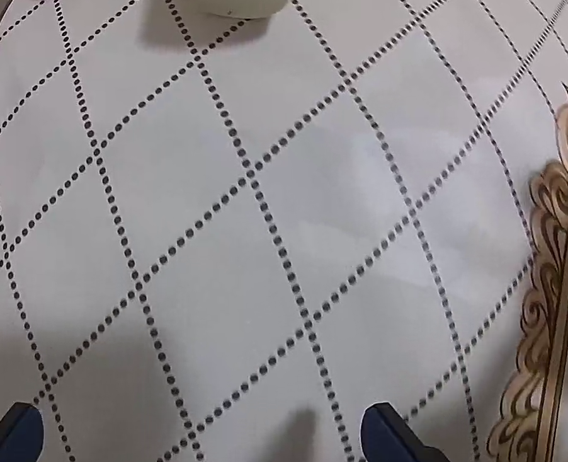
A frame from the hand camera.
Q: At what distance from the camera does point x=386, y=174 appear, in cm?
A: 15.6 centimeters
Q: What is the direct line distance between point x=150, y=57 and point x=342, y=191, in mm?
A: 106 millimeters
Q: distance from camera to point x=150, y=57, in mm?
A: 162 millimeters
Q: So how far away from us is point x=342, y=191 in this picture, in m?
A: 0.154 meters
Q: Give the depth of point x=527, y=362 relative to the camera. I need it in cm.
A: 14.6 centimeters
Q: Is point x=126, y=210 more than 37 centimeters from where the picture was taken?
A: nope
